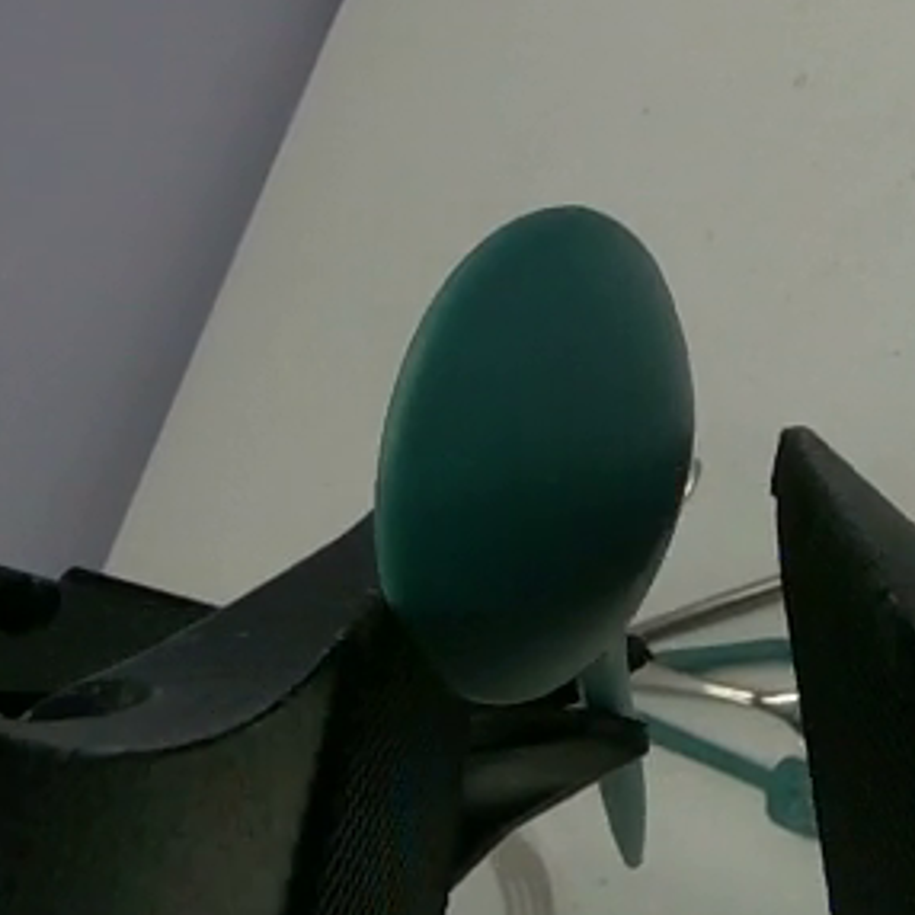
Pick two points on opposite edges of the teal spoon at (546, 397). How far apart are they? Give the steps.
Physical size ≈ 4.3 cm
Edges: (479, 702), (588, 212)
Apparent size = √((588 − 479)² + (702 − 212)²) = 502 px
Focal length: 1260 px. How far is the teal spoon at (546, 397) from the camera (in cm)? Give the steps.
Depth = focal length × physical size ÷ apparent size = 1260 × 4.3 ÷ 502 = 10.8 cm
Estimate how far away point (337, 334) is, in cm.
75.3
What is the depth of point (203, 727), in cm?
6.2
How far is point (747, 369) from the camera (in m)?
0.533
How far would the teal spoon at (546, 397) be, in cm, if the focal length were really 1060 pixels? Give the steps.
Depth = focal length × physical size ÷ apparent size = 1060 × 4.3 ÷ 502 = 9.1 cm
